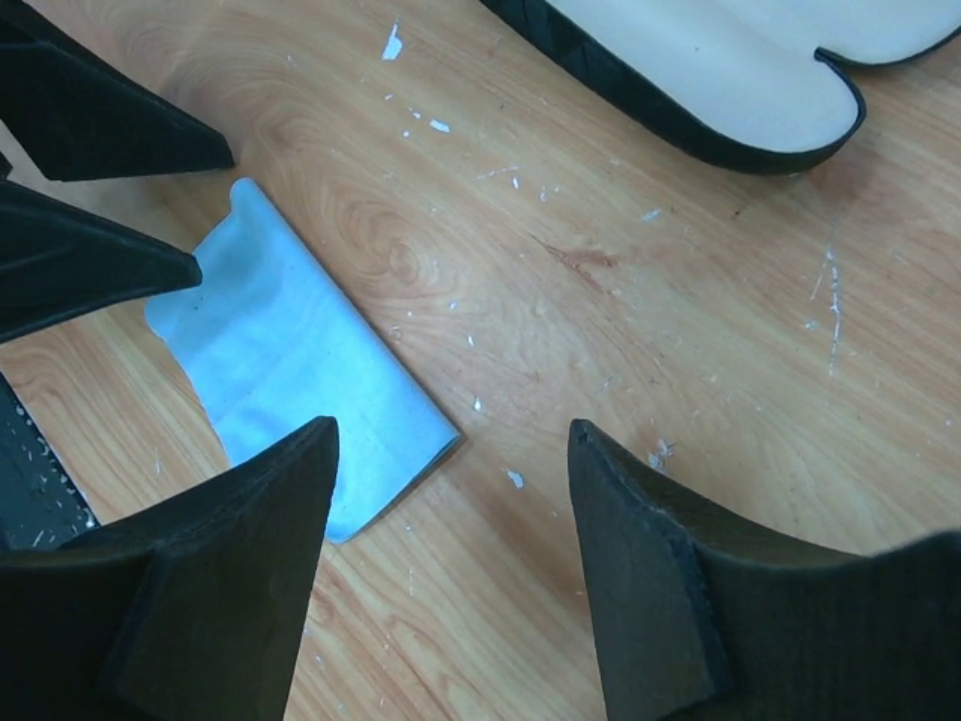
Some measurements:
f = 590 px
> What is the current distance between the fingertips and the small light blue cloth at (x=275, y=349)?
It's 10.1 centimetres.
